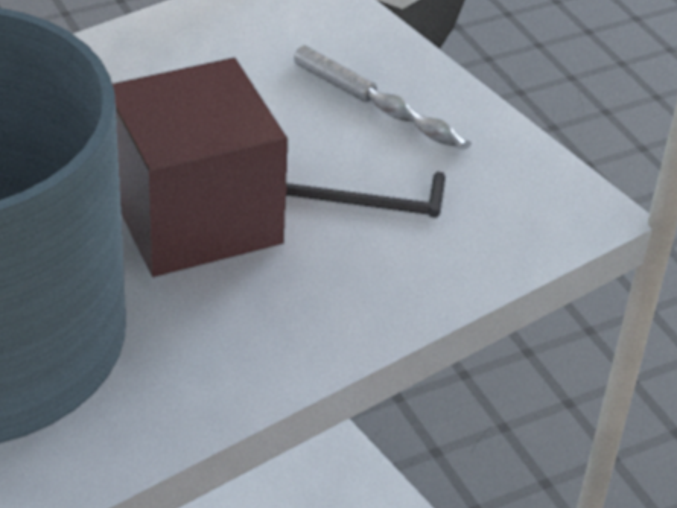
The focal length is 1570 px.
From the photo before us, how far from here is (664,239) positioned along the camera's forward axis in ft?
1.641

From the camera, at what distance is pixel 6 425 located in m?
0.418

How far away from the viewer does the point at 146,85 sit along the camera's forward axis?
47.0cm

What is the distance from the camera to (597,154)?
0.919 metres

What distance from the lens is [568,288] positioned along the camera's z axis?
1.604ft

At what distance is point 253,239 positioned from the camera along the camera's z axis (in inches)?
18.81

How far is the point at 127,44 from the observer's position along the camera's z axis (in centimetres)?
55.8

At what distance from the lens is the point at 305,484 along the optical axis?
71.1 centimetres

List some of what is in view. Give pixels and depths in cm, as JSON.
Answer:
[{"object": "block", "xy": [200, 166], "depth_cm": 44.9}]
